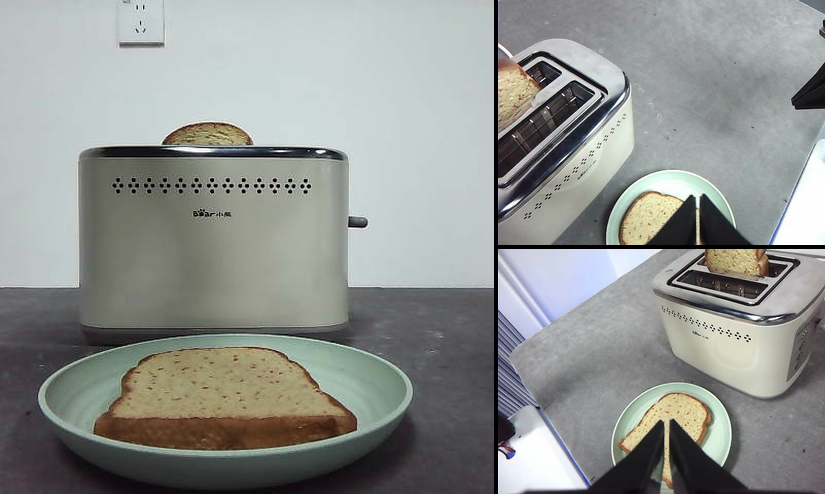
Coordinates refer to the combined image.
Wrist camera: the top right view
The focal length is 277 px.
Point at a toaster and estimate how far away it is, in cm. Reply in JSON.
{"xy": [565, 165], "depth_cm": 30.7}
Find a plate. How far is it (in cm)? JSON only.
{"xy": [675, 178], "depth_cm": 50.0}
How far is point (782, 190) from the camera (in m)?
0.530
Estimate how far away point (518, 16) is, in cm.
64.7
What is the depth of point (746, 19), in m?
0.789
